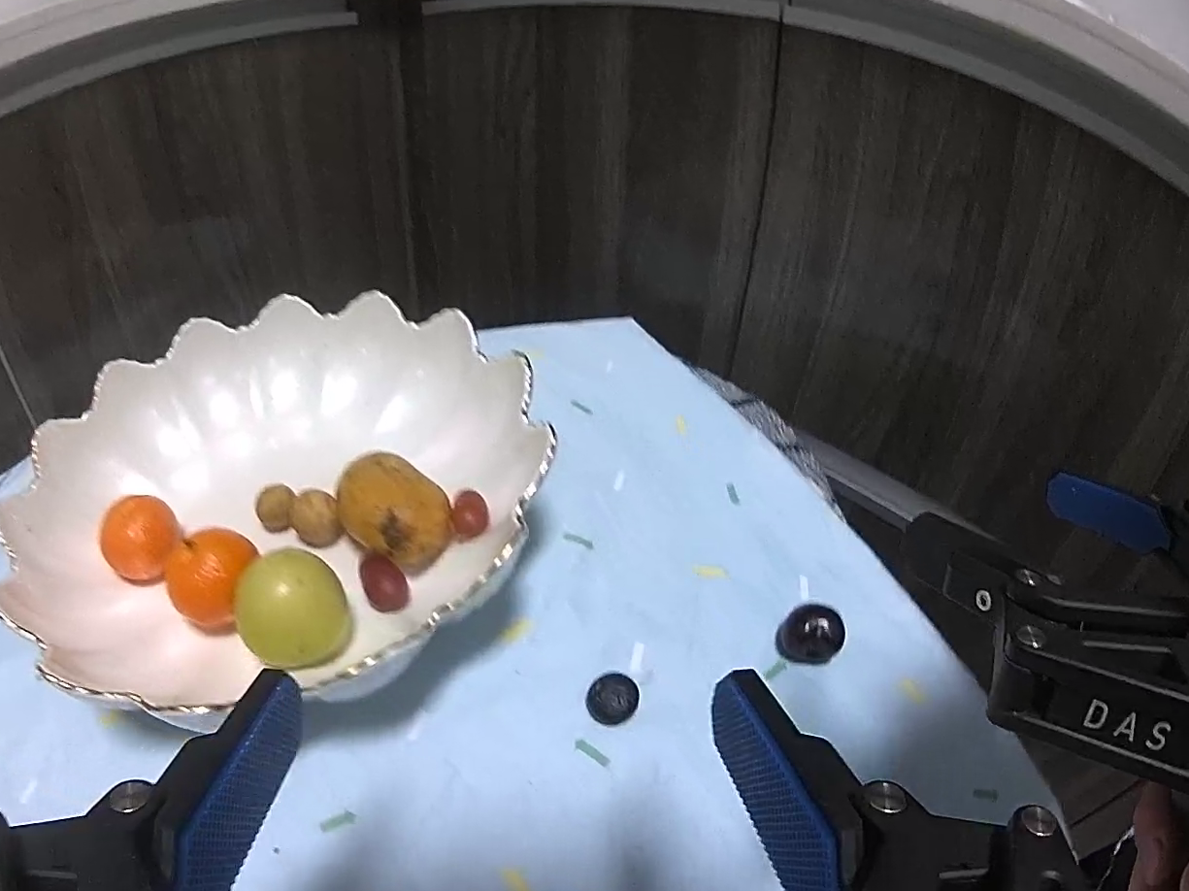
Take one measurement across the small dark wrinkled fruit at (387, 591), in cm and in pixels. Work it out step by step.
Real size ≈ 2.8 cm
Endpoints: (369, 554), (398, 611)
Apparent size = sqrt((398 - 369)^2 + (611 - 554)^2) = 64 px
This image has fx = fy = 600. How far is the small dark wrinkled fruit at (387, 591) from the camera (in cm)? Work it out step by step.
Distance = focal length * real size / apparent size = 600 * 2.8 / 64 = 26.2 cm
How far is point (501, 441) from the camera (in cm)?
29.0
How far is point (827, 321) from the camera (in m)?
0.369
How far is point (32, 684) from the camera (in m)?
0.225
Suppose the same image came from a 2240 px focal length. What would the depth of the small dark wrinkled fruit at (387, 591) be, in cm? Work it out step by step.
Distance = focal length * real size / apparent size = 2240 * 2.8 / 64 = 98.0 cm
